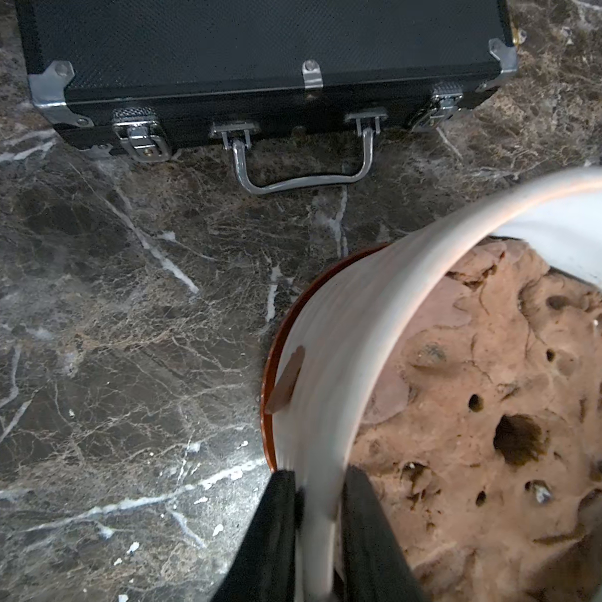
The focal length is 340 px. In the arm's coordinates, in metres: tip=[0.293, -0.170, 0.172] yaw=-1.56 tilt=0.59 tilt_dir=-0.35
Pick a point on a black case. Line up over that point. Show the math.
Black case: pixel (264, 56)
Spot straight below the gripper: (319, 482)
Error right in the image ≈ -0.010 m
Error up in the image ≈ 0.188 m
Image right, in the arm's axes = (cos(yaw), sin(yaw)) = (cos(-1.56), sin(-1.56)) = (0.011, -1.000)
Image up, in the arm's axes = (-sin(yaw), cos(yaw)) = (1.000, 0.011)
Move = error right * image right + error up * image up = -0.010 * (0.011, -1.000) + 0.188 * (1.000, 0.011) = (0.188, 0.012) m
Goal = tip + move = (0.293, -0.170) + (0.188, 0.012) = (0.481, -0.158) m
Length of the move = sqrt(0.188^2 + 0.012^2) = 0.188 m
Lined up before moving (within 0.02 m)? 0.188 >= 0.02, so no
